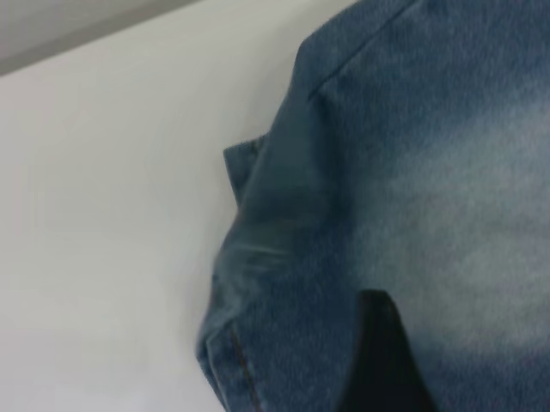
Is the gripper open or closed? I can't tell, because only one blurry dark finger shows at the bottom edge.
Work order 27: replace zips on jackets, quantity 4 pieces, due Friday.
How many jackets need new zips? The work order lists 4 jackets.
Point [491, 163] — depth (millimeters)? 250
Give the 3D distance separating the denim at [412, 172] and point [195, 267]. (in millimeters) 119
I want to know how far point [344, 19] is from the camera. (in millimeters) 266
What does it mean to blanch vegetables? Boil briefly, then chill in ice water
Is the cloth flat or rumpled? Rumpled, with raised folds
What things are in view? A piece of faded blue denim on a white surface, with a blurry dark gripper finger at the bottom edge.
